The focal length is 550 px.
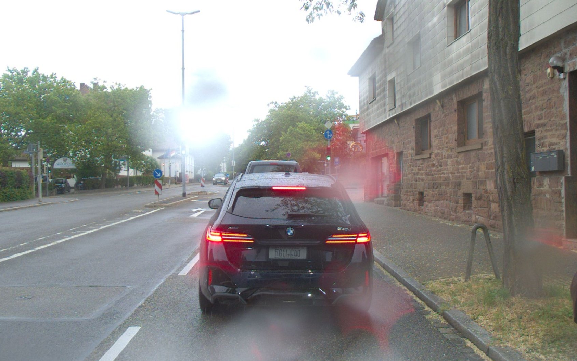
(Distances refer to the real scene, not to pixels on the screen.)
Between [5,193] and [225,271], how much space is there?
2968 cm

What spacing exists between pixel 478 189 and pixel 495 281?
7322 millimetres

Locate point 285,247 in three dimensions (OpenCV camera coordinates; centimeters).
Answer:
(-2, 61, 526)

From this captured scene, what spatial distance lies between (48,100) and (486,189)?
2049 inches

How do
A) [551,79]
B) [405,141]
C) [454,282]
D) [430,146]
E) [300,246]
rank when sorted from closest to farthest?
[300,246], [454,282], [551,79], [430,146], [405,141]

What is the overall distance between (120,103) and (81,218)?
4631 centimetres

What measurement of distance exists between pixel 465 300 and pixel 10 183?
3076cm

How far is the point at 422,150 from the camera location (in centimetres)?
1907

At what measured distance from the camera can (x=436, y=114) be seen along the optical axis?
17.0 metres

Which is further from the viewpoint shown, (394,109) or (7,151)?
(7,151)

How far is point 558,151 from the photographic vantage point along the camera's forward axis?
999 cm

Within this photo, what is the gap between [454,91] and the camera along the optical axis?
15512mm

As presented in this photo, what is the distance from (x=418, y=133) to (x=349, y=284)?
14.5 metres

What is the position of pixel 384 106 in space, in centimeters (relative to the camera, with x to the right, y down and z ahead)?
(389, -286, 2234)

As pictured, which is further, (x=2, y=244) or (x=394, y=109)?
(x=394, y=109)

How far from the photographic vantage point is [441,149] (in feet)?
54.3

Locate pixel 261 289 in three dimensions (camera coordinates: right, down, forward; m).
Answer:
(-0.26, 0.98, 5.23)

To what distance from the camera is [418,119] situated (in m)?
19.0

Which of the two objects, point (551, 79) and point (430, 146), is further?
point (430, 146)

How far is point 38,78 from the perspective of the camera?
55.5 meters

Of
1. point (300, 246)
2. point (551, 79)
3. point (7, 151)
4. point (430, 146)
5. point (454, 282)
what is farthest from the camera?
point (7, 151)

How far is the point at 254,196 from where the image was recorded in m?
5.31

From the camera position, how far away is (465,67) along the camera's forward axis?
13.8 metres
